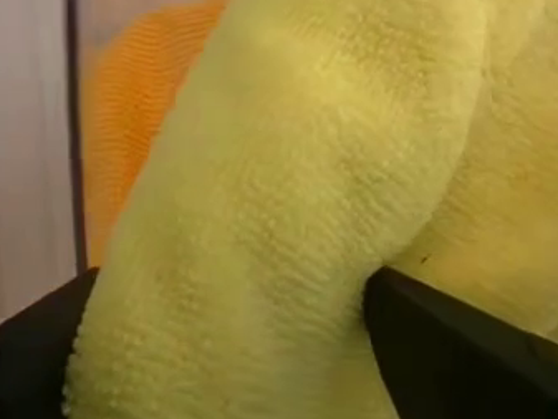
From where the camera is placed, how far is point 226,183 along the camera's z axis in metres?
0.089

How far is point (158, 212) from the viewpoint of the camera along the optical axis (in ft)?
0.286

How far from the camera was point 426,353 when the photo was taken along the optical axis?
0.300 feet

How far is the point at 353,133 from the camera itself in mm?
96

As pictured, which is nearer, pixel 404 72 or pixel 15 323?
pixel 15 323

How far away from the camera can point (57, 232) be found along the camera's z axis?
180mm

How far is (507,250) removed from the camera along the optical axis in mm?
115

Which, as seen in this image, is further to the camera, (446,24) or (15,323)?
(446,24)

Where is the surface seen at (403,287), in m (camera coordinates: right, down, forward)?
(0.021, 0.014, 0.100)

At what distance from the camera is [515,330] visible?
8.4cm

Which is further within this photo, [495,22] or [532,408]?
[495,22]

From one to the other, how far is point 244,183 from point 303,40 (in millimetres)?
28

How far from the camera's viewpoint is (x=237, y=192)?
0.090 metres

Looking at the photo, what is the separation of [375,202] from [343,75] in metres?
0.023

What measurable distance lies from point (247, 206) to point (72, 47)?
0.419 ft

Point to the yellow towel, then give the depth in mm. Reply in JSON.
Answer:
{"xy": [366, 178], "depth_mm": 97}

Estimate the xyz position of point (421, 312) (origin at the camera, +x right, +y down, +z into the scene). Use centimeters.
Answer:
(2.2, 1.6, 9.2)

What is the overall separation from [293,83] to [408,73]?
22 millimetres
